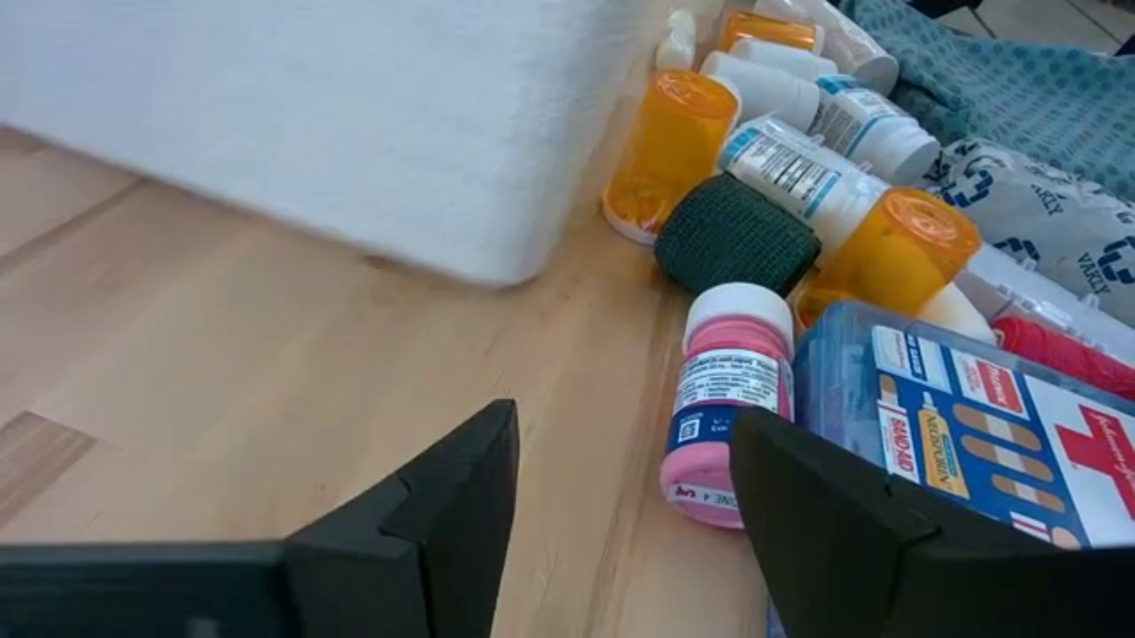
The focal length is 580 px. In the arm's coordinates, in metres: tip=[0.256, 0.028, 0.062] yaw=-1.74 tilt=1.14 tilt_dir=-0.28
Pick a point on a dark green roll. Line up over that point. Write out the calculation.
Dark green roll: pixel (731, 238)
Going straight down, the gripper lands at: (556, 557)
Offset right in the picture ≈ 0.064 m
Offset up in the picture ≈ 0.126 m
Picture right, in the arm's axes = (cos(yaw), sin(yaw)) = (cos(-1.74), sin(-1.74)) = (-0.168, -0.986)
Picture up, in the arm's axes = (-sin(yaw), cos(yaw)) = (0.986, -0.168)
Move = offset right × picture right + offset up × picture up = 0.064 × (-0.168, -0.986) + 0.126 × (0.986, -0.168) = (0.113, -0.084) m
Goal = tip + move = (0.256, 0.028) + (0.113, -0.084) = (0.369, -0.056) m
Distance to move = √(0.113² + (-0.084)²) = 0.141 m
Lined up already (within 0.02 m)? 0.141 ≥ 0.02, so no
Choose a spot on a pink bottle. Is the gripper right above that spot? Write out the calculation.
Pink bottle: pixel (738, 325)
Going straight down, the gripper lands at: (556, 557)
Offset right in the picture ≈ 0.056 m
Offset up in the picture ≈ 0.075 m
Picture right, in the arm's axes = (cos(yaw), sin(yaw)) = (cos(-1.74), sin(-1.74)) = (-0.168, -0.986)
Picture up, in the arm's axes = (-sin(yaw), cos(yaw)) = (0.986, -0.168)
Move = offset right × picture right + offset up × picture up = 0.056 × (-0.168, -0.986) + 0.075 × (0.986, -0.168) = (0.065, -0.068) m
Goal = tip + move = (0.256, 0.028) + (0.065, -0.068) = (0.321, -0.040) m
Distance to move = √(0.065² + (-0.068)²) = 0.094 m
Lined up (within 0.02 m)? 0.094 ≥ 0.02, so no
